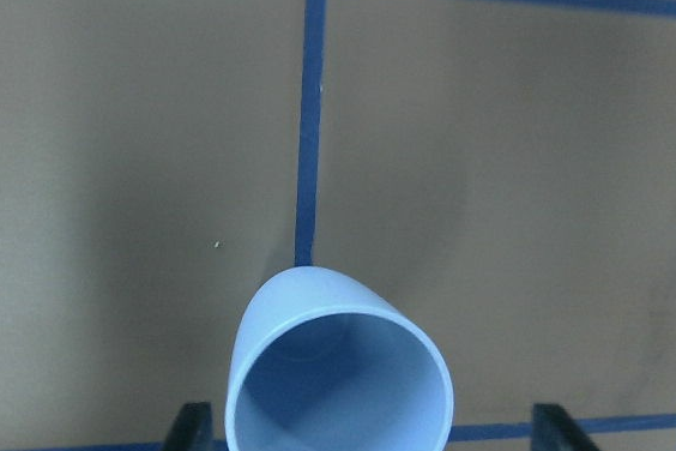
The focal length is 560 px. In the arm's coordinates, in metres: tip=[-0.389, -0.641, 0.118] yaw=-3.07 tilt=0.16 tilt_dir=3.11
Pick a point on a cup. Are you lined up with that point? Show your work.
Cup: pixel (339, 401)
Spot straight below the gripper: (310, 300)
Offset right in the picture: about 0.009 m
Offset up in the picture: about -0.041 m
Picture right, in the arm's axes = (cos(yaw), sin(yaw)) = (cos(-3.07), sin(-3.07)) = (-0.997, -0.072)
Picture up, in the arm's axes = (-sin(yaw), cos(yaw)) = (0.072, -0.997)
Move = offset right * picture right + offset up * picture up = 0.009 * (-0.997, -0.072) + (-0.041) * (0.072, -0.997) = (-0.012, 0.040) m
New position = tip + move = (-0.389, -0.641) + (-0.012, 0.040) = (-0.401, -0.601) m
Length of the move = sqrt((-0.012)^2 + 0.040^2) = 0.042 m
Lined up (within 0.02 m)? 0.042 >= 0.02, so no
